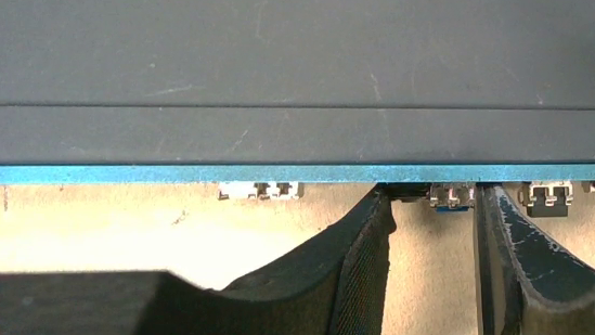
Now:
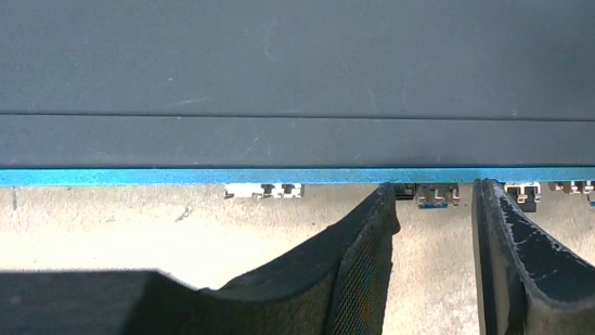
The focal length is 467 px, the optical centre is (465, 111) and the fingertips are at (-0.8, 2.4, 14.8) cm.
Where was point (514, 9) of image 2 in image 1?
out of view
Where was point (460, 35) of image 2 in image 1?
[476, 13]
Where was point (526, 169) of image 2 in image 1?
[554, 166]
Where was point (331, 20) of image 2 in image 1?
out of view
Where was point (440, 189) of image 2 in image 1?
[455, 189]
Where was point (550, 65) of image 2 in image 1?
[580, 46]
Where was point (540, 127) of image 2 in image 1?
[570, 117]
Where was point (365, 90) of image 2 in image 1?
[368, 76]
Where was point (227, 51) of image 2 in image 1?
[214, 34]
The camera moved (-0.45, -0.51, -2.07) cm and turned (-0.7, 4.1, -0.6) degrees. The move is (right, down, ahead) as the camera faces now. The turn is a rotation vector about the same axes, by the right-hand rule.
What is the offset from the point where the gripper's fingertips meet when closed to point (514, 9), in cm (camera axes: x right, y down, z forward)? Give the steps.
Same point in image 1: out of view, so can't triangulate
Estimated depth ≈ 16.4 cm
Right of the camera = (x - centre x) · depth / focal length = (514 - 465) · 16.4 / 467 = 1.7 cm
Down from the camera = (y - centre y) · depth / focal length = (9 - 111) · 16.4 / 467 = -3.6 cm
From the fingertips = (right, down, depth) - fingertips = (1.7, -3.6, 16.4) - (-0.8, 2.4, 14.8) = (2.5, -6.0, 1.6) cm
Between the fingers? no
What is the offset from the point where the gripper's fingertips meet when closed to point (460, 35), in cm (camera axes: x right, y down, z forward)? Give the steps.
Same point in image 1: (476, 13)
Lens distortion: small
Corrected for the turn = (476, 13) rotated by (0.7, -4.1, 0.6) degrees = (444, 7)
Parallax in y = 7 - 35 = -28 px
Pixels from centre = 7 - 111 = -104 px
Depth = (focal length · move down - pixels from centre · move ahead) / parallax = (467 · (-0.51) - (-104) · (-2.07)) / (-28) = (-238.17 - 215.28) / (-28) = -453.45 / (-28) = 16.2 cm
Right of the camera = (x - centre x) · depth / focal length = (460 - 465) · 16.2 / 467 = -0.2 cm
Down from the camera = (y - centre y) · depth / focal length = (35 - 111) · 16.2 / 467 = -2.6 cm
From the fingertips = (right, down, depth) - fingertips = (-0.2, -2.6, 16.2) - (-0.8, 2.4, 14.8) = (0.6, -5.0, 1.4) cm
Between the fingers? no
